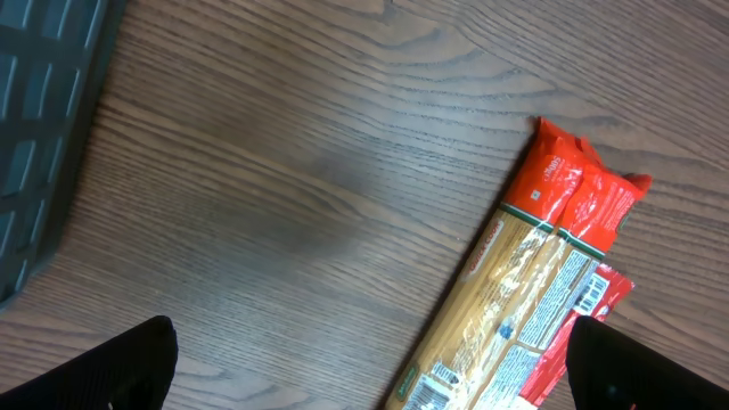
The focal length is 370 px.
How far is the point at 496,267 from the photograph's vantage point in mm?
256

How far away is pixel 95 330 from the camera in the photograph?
266mm

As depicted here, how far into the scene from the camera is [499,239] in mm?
257

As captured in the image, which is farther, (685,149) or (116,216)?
(685,149)

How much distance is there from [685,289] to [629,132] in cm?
14.8

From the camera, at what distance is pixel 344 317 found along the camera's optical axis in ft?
0.925

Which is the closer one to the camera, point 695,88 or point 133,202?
point 133,202

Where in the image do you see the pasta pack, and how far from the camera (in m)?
[535, 286], 0.252 m

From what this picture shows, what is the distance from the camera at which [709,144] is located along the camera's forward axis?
0.283m

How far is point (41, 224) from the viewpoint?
22.3 cm

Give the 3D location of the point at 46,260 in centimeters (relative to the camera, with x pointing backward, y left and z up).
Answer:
(-24.5, 21.4, -3.6)

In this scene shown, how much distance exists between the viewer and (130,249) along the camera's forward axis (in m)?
0.256

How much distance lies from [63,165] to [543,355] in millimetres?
352

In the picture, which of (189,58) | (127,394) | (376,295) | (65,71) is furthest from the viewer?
(376,295)

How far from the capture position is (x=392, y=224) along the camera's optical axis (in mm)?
271

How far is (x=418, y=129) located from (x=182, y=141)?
15.9cm

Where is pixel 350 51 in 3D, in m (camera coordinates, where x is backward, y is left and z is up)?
(-0.243, 0.010, 0.102)

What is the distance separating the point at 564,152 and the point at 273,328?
9.50 inches
